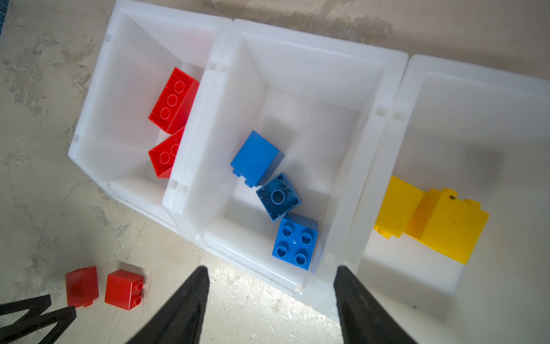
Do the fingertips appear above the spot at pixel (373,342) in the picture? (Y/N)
Y
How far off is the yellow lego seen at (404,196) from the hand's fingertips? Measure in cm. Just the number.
12.0
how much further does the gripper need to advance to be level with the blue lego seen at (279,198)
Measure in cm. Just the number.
9.4
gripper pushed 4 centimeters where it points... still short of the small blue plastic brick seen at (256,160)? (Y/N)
Y
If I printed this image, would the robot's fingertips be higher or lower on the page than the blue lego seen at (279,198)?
lower
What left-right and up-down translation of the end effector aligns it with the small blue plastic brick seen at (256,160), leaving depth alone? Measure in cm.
1.2 left and 1.4 up
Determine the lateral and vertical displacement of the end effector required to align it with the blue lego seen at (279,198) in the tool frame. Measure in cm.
1.0 right and 2.1 down
